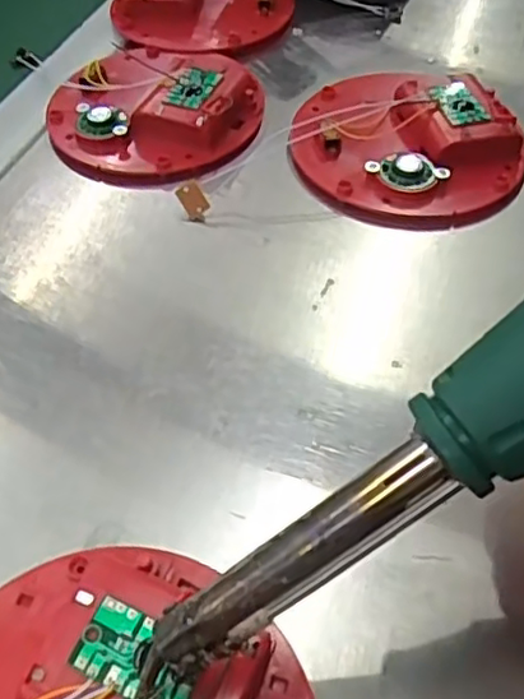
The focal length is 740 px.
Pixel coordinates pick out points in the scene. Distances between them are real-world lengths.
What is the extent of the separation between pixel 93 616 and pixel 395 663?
14.6 centimetres

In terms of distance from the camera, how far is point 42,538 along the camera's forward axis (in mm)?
263

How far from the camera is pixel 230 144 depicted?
386mm

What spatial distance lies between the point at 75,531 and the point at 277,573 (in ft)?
0.351

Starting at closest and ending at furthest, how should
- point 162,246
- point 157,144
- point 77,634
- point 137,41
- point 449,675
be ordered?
point 77,634 → point 449,675 → point 162,246 → point 157,144 → point 137,41

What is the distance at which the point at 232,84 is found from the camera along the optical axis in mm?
398

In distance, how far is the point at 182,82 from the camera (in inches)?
15.55

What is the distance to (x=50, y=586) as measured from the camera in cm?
24.5

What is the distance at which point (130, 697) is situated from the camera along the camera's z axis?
21.1 centimetres

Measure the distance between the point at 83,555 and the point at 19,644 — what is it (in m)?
0.031

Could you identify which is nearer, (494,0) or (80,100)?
(80,100)

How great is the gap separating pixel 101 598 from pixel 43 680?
25mm

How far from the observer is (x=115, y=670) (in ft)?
0.705

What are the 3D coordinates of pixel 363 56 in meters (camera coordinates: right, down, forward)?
(0.067, -0.191, 0.467)

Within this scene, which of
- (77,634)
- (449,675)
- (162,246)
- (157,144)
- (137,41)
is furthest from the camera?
(137,41)

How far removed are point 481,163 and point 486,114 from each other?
2.7cm

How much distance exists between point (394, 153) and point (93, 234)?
157 mm

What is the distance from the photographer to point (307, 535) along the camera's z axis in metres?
0.181

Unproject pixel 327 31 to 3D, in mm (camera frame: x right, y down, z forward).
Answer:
(43, -212, 474)

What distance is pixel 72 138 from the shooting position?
391 mm

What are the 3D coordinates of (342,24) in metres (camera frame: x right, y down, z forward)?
(0.054, -0.218, 0.478)

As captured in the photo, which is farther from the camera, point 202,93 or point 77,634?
point 202,93

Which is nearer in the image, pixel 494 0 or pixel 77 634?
pixel 77 634
